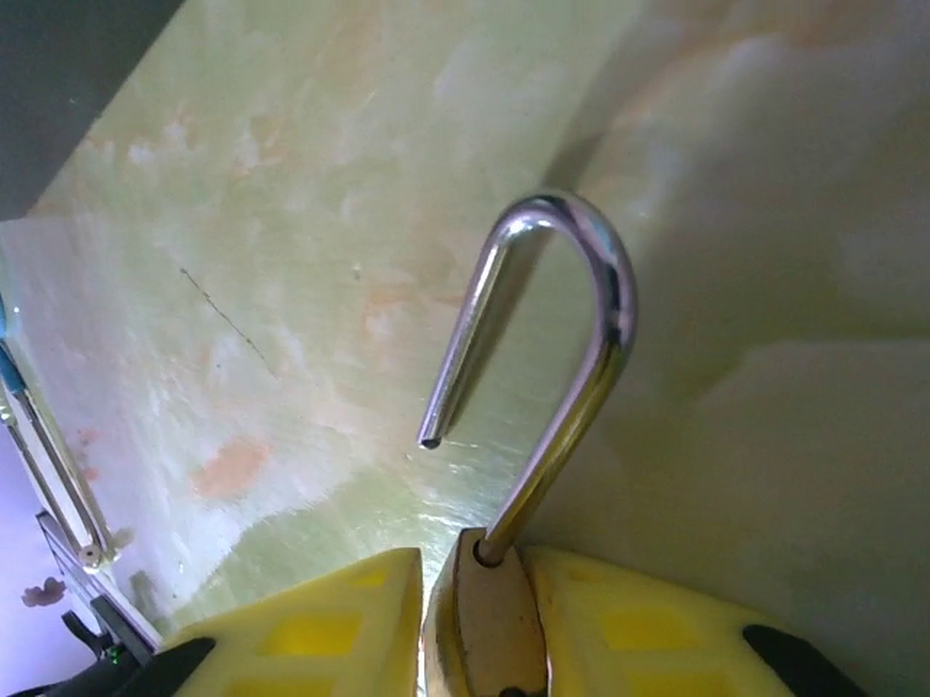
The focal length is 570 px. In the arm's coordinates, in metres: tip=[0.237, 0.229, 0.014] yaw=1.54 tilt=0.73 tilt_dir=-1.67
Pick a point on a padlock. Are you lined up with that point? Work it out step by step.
Padlock: at (487, 639)
Spot straight below the gripper: (502, 551)
Gap right in the image ≈ 0.013 m (measured parallel to the ground, though from here the point appears left of the landing spot)
Gap up in the image ≈ 0.004 m
Image right, in the arm's axes = (cos(yaw), sin(yaw)) = (cos(1.54), sin(1.54)) = (0.031, 1.000)
Image up, in the arm's axes = (-sin(yaw), cos(yaw)) = (-1.000, 0.031)
Move = gap right × image right + gap up × image up = 0.013 × (0.031, 1.000) + 0.004 × (-1.000, 0.031) = (-0.004, 0.013) m
Goal = tip + move = (0.237, 0.229) + (-0.004, 0.013) = (0.233, 0.242) m
Distance to move = √((-0.004)² + 0.013²) = 0.014 m
Lined up (within 0.02 m)? 0.014 < 0.02, so yes
